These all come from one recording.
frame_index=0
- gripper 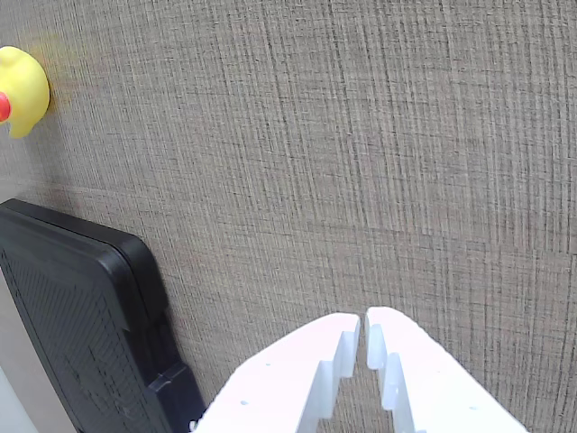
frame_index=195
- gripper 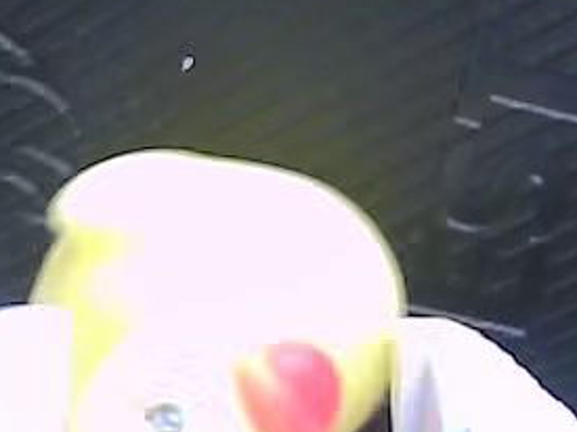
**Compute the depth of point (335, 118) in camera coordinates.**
12.3 centimeters

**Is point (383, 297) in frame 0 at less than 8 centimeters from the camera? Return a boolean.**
false

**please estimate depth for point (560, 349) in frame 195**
13.5 centimeters

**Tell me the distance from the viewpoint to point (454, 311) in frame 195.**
13.4 centimeters

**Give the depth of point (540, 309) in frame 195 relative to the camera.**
13.2 centimeters

